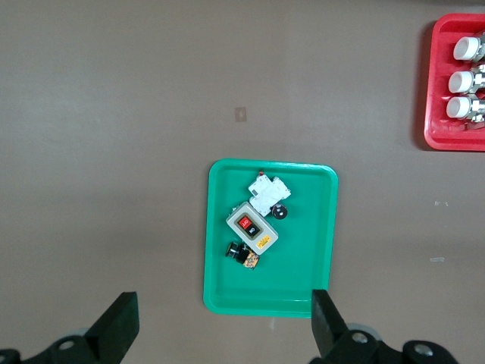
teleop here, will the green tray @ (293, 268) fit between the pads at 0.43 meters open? yes
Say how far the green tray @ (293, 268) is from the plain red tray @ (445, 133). about 0.432 meters
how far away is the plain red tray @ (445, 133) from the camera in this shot about 0.614 meters
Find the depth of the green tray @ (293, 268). about 0.643 meters
